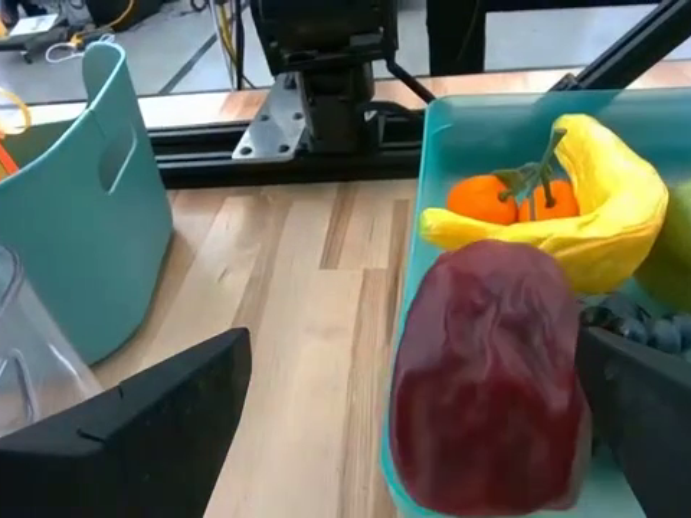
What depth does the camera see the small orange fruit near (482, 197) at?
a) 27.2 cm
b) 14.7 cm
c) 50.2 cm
a
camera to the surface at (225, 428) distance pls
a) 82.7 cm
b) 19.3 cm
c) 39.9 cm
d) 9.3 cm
d
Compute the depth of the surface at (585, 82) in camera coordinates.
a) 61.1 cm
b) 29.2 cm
b
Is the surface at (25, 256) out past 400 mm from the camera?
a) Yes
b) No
b
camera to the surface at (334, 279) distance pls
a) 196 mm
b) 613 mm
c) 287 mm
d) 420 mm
c
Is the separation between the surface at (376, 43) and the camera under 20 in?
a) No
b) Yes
b
